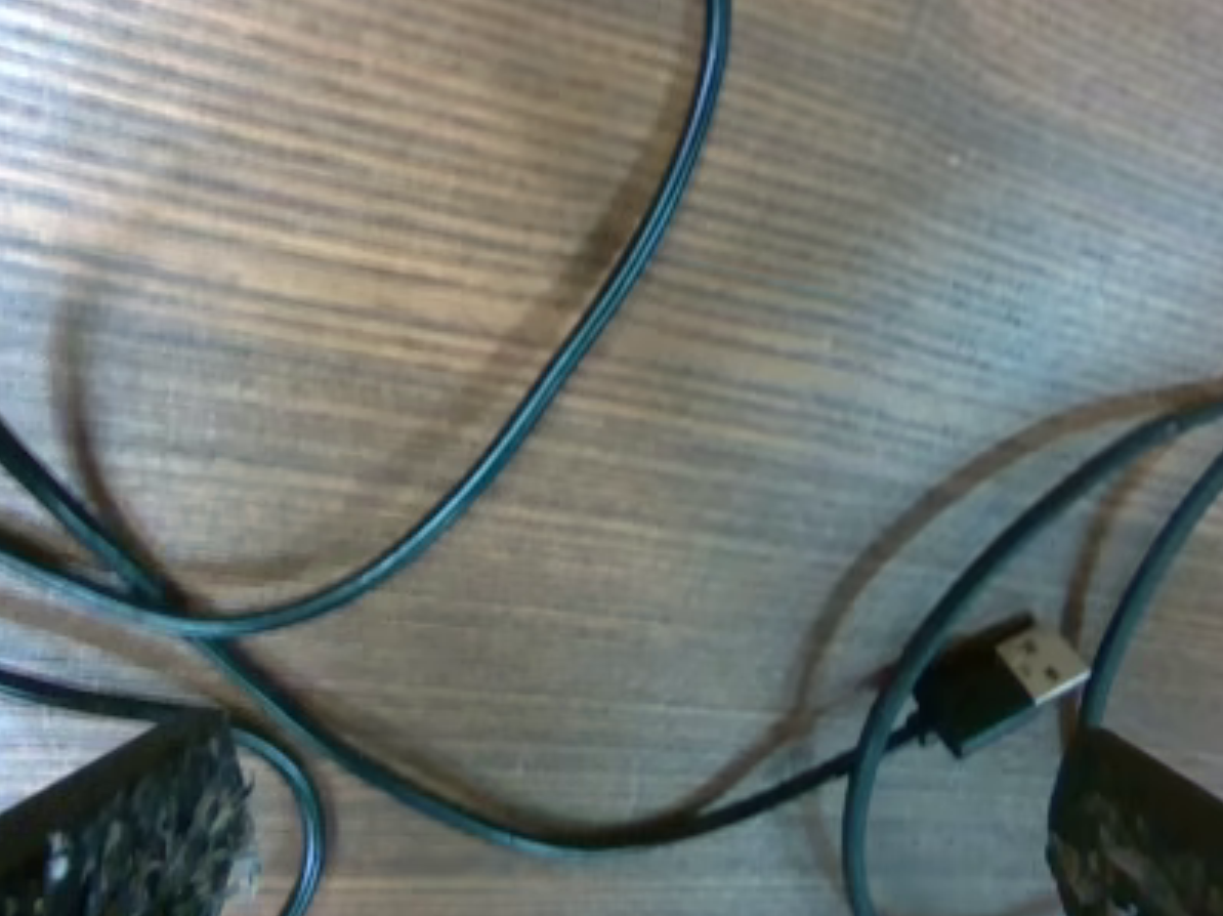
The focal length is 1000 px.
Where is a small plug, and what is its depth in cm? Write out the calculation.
Position in the image: (1009, 671)
Edge pixels: (922, 723), (1062, 639)
Size in pixels = √((1062 - 922)² + (723 - 639)²) = 163 px
Actual size ≈ 3.0 cm
Depth = focal length · actual size / size in pixels = 1000 · 3.0 / 163 = 18.4 cm
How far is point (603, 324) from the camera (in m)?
0.137
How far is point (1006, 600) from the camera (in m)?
0.177
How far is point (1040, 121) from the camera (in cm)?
15.2
